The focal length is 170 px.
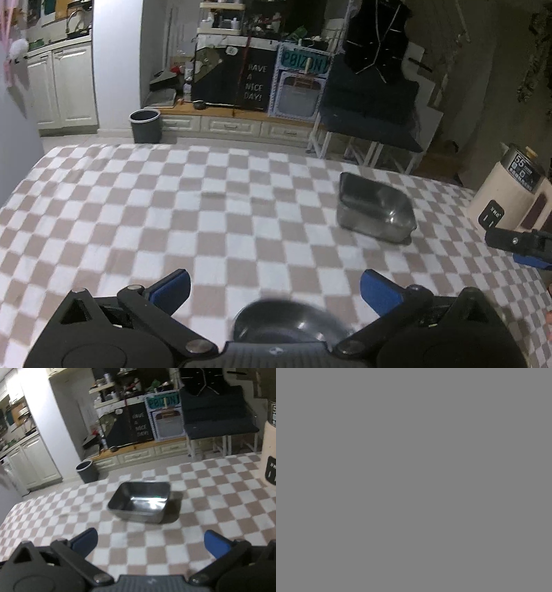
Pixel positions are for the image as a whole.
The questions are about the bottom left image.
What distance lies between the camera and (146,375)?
5.835 feet

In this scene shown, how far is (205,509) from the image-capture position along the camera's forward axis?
33.5 centimetres

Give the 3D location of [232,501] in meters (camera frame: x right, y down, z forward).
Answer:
(0.213, 0.045, 0.328)

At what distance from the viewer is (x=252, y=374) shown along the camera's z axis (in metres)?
1.288

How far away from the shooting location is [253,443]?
1606mm

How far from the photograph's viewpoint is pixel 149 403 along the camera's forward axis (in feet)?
5.543

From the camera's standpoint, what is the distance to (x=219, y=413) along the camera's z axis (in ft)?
5.124

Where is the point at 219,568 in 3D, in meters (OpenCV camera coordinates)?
(0.034, 0.037, 0.056)

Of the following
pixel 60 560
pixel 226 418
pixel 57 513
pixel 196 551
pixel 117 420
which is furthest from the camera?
pixel 117 420

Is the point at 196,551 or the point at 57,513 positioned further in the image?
the point at 57,513

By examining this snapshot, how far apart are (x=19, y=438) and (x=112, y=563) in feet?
10.133

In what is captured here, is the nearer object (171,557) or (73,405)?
(171,557)

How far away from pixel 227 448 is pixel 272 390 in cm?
130.7

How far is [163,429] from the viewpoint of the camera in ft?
6.042

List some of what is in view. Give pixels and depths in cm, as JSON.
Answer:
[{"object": "tablecloth", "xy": [218, 519], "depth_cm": 30.5}, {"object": "grey bin", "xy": [87, 471], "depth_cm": 196.1}, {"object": "dark bench", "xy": [215, 428], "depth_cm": 149.0}]

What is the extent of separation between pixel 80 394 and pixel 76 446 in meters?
0.761

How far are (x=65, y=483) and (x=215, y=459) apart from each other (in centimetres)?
222.0

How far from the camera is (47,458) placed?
2.123 m
